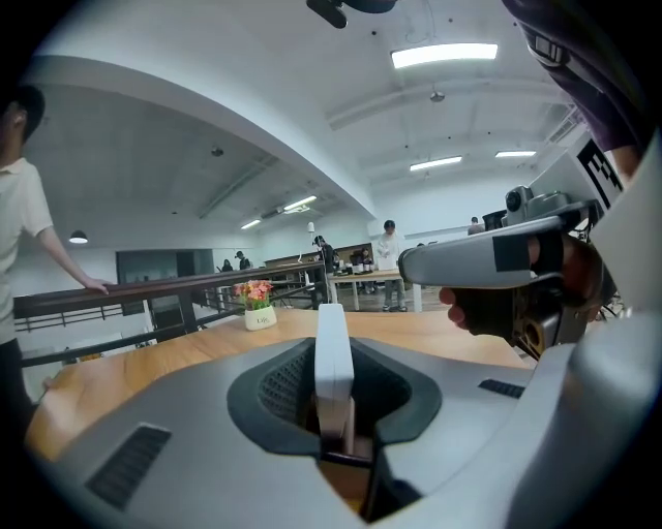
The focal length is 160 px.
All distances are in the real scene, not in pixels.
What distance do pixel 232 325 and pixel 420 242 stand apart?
5296mm

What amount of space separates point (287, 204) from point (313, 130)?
3.61 meters

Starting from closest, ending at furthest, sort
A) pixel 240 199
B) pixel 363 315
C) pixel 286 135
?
1. pixel 363 315
2. pixel 286 135
3. pixel 240 199

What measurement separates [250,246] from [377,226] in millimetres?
5258

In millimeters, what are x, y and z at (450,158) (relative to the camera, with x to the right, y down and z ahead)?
(2921, -2558, 2873)

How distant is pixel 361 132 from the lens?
2.84m

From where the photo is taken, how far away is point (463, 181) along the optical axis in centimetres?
375.4

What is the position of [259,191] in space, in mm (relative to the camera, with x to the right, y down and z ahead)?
(-2322, -2265, 4494)

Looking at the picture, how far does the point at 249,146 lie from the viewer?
2602 millimetres

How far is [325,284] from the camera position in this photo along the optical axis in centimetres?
184.1

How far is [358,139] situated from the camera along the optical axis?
306.5cm

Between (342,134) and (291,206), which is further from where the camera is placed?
(291,206)

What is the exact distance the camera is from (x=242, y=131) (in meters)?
1.05

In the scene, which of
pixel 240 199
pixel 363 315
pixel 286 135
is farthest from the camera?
pixel 240 199

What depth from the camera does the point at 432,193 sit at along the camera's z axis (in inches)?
167.82

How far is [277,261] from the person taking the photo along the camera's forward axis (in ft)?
21.99

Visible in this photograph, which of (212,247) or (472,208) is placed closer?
(472,208)

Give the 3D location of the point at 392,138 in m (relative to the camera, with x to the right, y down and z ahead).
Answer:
(1.453, -2.955, 3.026)

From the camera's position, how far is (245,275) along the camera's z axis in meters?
0.97

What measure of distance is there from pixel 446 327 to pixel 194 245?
7082 millimetres

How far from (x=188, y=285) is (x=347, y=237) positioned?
5.37m

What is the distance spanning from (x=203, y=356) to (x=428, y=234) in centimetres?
555.5

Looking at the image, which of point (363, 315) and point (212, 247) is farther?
point (212, 247)
